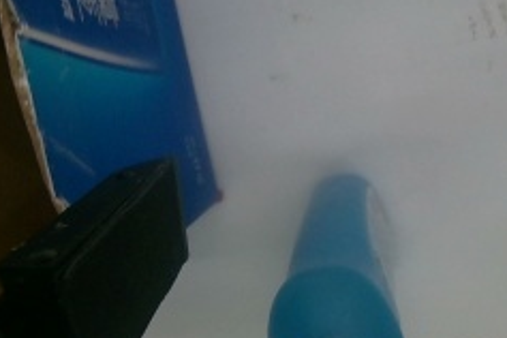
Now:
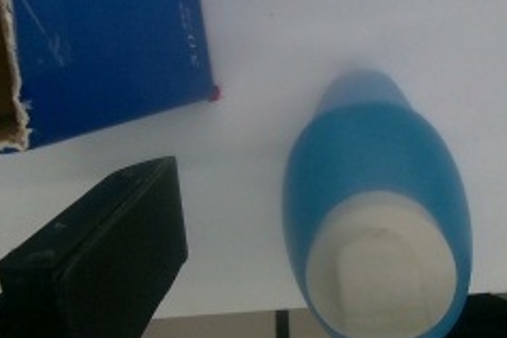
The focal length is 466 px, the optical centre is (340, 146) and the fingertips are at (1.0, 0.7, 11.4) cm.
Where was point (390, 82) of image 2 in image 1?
[365, 181]
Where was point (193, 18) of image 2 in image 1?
[198, 144]
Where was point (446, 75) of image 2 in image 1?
[414, 170]
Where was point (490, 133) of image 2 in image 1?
[458, 215]
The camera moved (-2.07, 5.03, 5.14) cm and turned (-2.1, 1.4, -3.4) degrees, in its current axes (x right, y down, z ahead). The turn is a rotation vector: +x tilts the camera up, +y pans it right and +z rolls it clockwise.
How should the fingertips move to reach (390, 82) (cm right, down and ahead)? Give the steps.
In image 1: (365, 181)
Lens distortion: small
Corrected for the turn = (365, 181) rotated by (2.1, -1.4, 3.4) degrees = (352, 165)
Parallax in y = 165 - 82 = 83 px
Pixels from centre = 165 - 146 = 19 px
Depth = (focal length * move down - pixels from centre * move ahead) / parallax = (466 * 5.03 - 19 * 5.14) / 83 = (2343.98 - 97.66) / 83 = 2246.32 / 83 = 27.1 cm
Right of the camera = (x - centre x) * depth / focal length = (390 - 340) * 27.1 / 466 = 2.9 cm
Down from the camera = (y - centre y) * depth / focal length = (82 - 146) * 27.1 / 466 = -3.7 cm
From the fingertips = (right, down, depth) - fingertips = (2.9, -3.7, 27.1) - (1.0, 0.7, 11.4) = (1.9, -4.4, 15.7) cm
Would the fingertips close on that exact spot? no
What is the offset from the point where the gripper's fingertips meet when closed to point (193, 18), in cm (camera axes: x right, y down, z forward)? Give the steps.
In image 1: (198, 144)
Lens distortion: small
Corrected for the turn = (198, 144) rotated by (2.1, -1.4, 3.4) degrees = (186, 118)
Parallax in y = 118 - 18 = 100 px
Pixels from centre = 118 - 146 = -28 px
Depth = (focal length * move down - pixels from centre * move ahead) / parallax = (466 * 5.03 - (-28) * 5.14) / 100 = (2343.98 - (-143.92)) / 100 = 2487.9 / 100 = 24.9 cm
Right of the camera = (x - centre x) * depth / focal length = (193 - 340) * 24.9 / 466 = -7.9 cm
Down from the camera = (y - centre y) * depth / focal length = (18 - 146) * 24.9 / 466 = -6.8 cm
From the fingertips = (right, down, depth) - fingertips = (-7.9, -6.8, 24.9) - (1.0, 0.7, 11.4) = (-8.9, -7.5, 13.5) cm
Would the fingertips close on that exact spot? no
